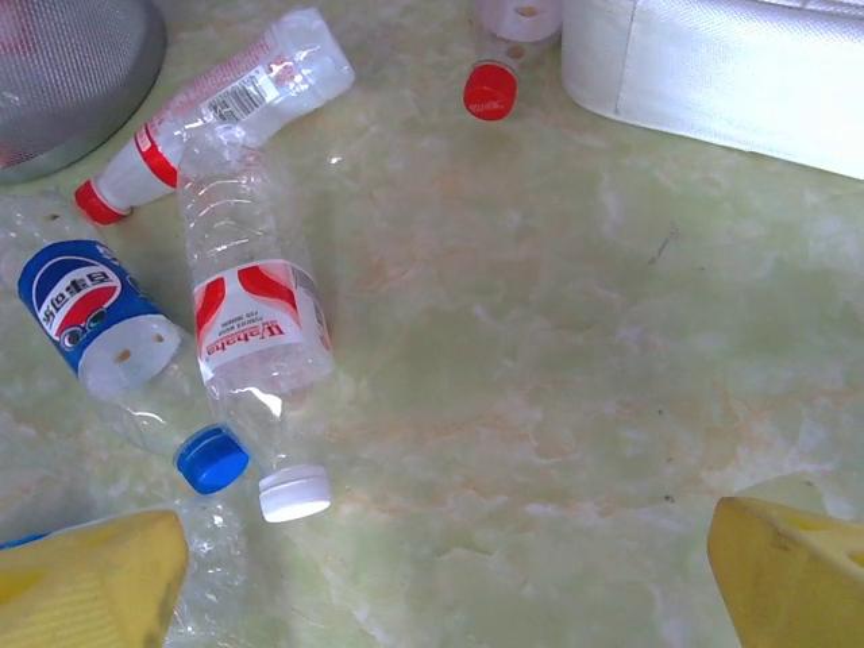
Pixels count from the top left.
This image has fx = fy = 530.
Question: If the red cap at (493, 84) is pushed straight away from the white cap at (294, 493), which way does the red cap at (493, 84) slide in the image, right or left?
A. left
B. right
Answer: B

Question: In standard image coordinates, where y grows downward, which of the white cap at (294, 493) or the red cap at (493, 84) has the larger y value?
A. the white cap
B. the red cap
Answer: A

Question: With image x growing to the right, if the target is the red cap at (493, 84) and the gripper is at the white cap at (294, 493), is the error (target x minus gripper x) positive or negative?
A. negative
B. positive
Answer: B

